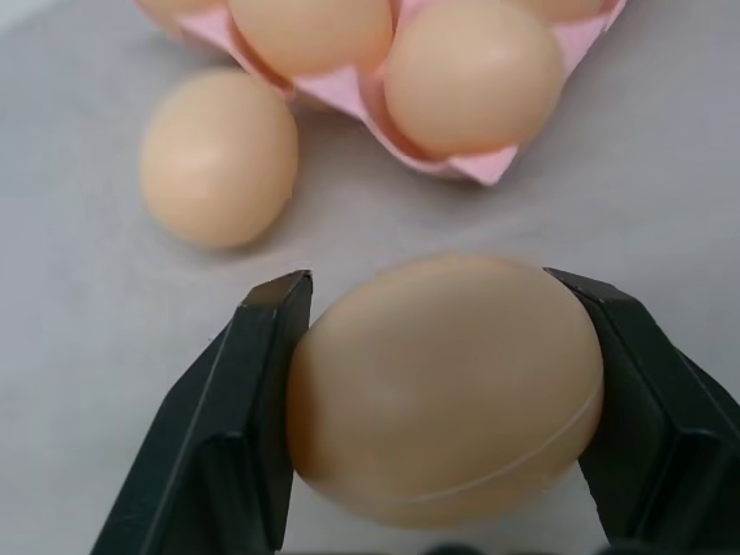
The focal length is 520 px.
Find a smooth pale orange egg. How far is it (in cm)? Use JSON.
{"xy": [310, 7], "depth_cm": 12.0}
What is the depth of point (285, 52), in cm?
12.6
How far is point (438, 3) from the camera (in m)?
0.119
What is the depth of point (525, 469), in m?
0.067
